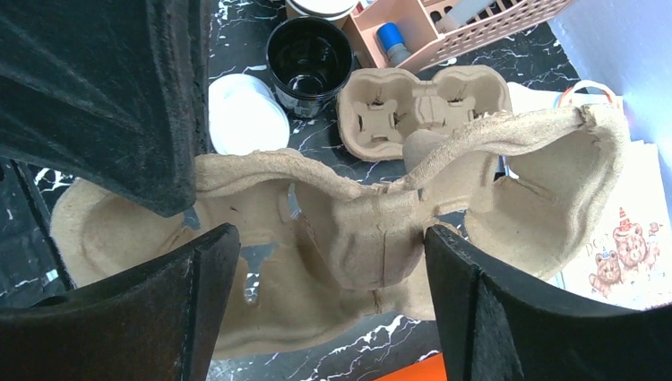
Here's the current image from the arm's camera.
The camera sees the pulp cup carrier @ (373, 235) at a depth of 137 millimetres.
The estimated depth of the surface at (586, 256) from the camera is 463 millimetres.
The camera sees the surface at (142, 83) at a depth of 81 millimetres.
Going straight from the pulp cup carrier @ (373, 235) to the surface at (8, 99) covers 104 millimetres.
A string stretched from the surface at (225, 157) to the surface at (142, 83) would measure 37 millimetres.
